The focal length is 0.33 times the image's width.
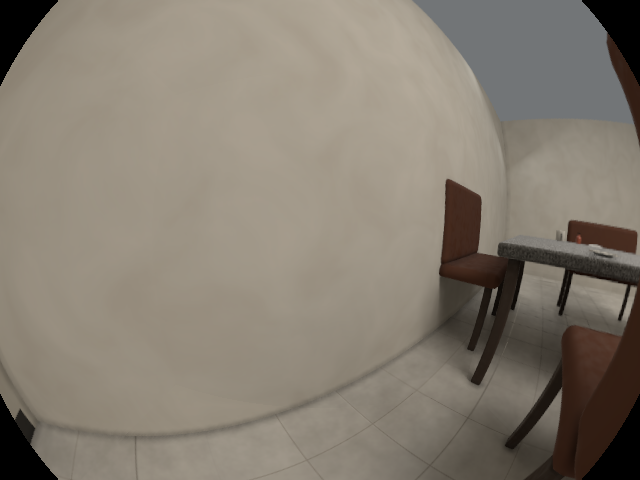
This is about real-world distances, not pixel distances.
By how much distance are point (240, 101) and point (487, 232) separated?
8.304 feet

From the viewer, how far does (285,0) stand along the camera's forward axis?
0.439 m

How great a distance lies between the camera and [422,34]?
940mm

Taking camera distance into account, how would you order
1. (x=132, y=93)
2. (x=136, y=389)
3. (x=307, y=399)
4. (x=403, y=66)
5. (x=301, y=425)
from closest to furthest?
(x=132, y=93), (x=136, y=389), (x=301, y=425), (x=307, y=399), (x=403, y=66)

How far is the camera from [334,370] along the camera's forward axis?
2.575 ft

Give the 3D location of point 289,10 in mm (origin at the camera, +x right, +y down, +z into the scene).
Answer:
(-114, -859, 461)

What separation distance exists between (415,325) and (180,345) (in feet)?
3.847

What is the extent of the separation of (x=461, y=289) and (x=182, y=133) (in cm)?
202.7

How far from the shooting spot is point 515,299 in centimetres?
137.4

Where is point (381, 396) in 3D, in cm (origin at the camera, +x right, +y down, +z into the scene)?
(27.7, 70.5, 75.6)

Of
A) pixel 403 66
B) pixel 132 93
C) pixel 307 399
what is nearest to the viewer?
pixel 132 93

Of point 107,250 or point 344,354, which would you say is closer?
point 107,250

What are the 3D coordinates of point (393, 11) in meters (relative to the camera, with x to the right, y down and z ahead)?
(0.481, -1.496, 0.756)

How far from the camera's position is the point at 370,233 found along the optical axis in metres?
0.783

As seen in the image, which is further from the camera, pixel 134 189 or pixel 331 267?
pixel 331 267

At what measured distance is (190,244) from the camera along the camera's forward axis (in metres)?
0.457

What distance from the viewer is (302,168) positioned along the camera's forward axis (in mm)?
599

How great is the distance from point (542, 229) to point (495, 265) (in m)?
2.844

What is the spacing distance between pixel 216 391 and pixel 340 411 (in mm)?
501

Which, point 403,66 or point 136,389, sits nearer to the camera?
point 136,389

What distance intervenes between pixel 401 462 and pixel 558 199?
165.37 inches

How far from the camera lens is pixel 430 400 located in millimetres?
680

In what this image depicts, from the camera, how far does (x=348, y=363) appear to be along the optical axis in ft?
2.708
